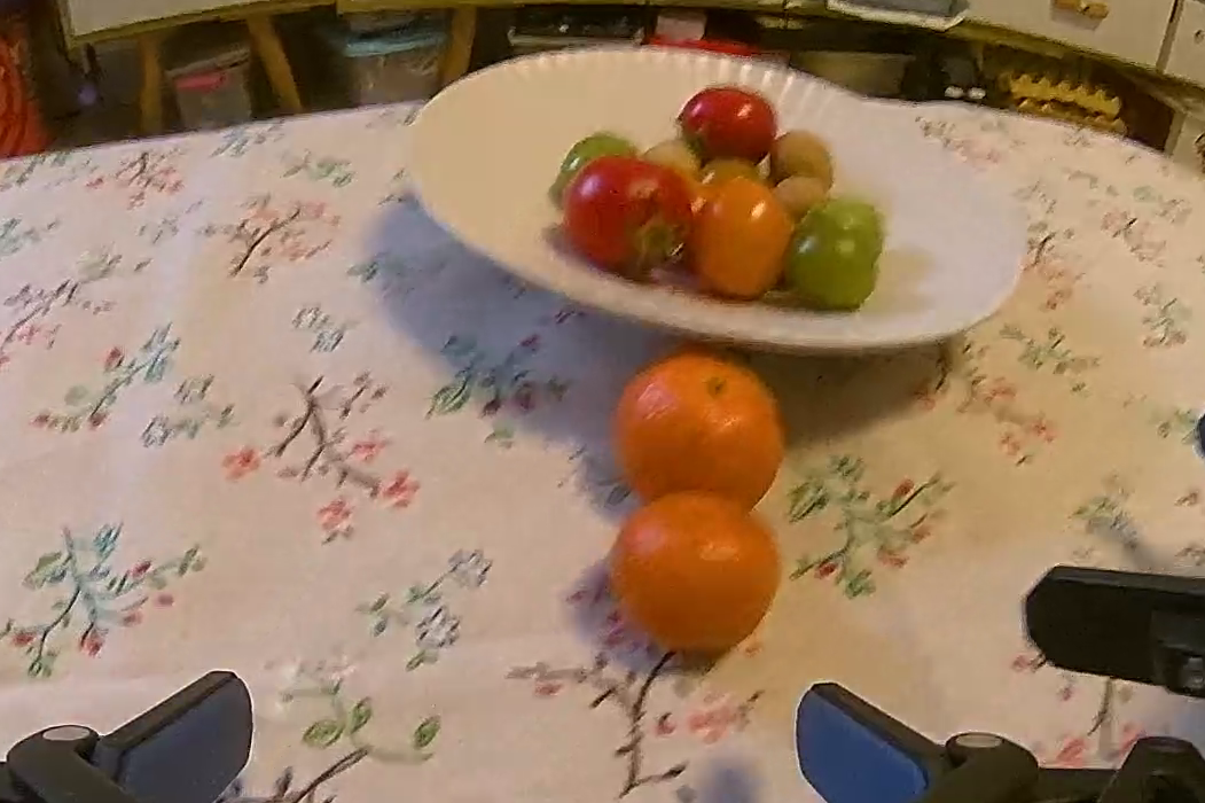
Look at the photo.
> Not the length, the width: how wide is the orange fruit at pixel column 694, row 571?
Approx. 3.6 cm.
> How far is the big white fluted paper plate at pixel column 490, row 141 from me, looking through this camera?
Approx. 29.1 cm.
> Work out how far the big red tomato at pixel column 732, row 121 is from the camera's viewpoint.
Approx. 29.1 cm.
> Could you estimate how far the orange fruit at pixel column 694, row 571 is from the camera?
Approx. 17.3 cm.
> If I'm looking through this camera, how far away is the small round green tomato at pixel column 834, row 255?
Approx. 23.1 cm.
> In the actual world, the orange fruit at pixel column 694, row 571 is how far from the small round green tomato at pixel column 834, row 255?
Approx. 11.7 cm.
